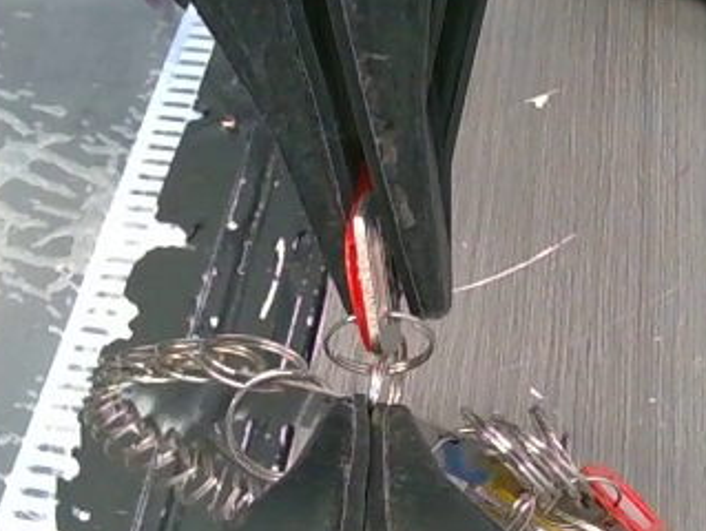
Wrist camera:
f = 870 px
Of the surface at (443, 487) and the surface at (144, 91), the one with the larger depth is the surface at (144, 91).
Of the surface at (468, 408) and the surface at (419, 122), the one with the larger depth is the surface at (468, 408).
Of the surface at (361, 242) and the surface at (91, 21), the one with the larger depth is the surface at (91, 21).
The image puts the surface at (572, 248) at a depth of 47 cm.
